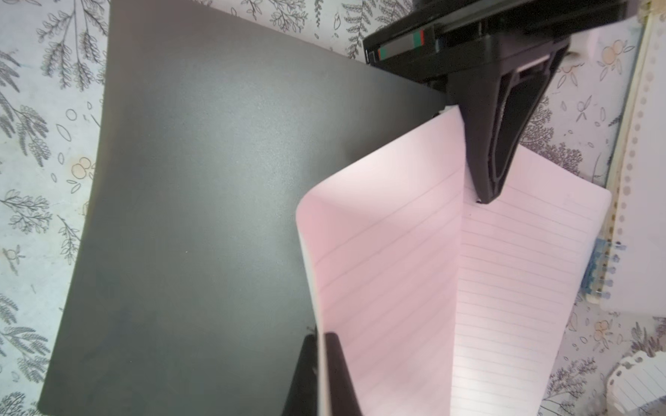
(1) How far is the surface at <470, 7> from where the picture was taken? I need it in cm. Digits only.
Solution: 10.4
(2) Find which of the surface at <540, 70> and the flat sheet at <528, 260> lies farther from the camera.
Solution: flat sheet at <528, 260>
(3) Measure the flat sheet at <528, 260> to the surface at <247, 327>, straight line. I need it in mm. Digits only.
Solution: 217
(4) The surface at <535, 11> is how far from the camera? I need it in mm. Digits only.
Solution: 100
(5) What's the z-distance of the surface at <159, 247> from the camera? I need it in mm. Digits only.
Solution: 147
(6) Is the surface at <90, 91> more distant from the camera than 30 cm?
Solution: no
